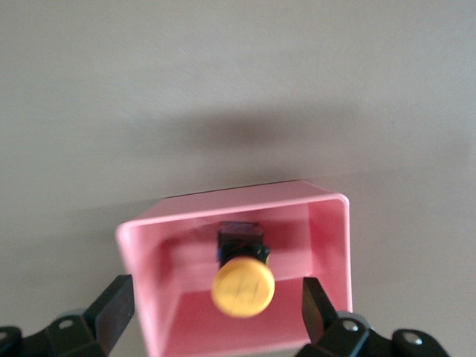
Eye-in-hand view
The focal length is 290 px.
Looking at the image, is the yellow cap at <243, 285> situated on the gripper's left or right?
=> Pretty sure it's right.
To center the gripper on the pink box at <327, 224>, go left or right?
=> Right.
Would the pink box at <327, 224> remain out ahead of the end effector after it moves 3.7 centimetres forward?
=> Yep.
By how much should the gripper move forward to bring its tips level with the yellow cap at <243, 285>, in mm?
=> That'd be 12 millimetres.
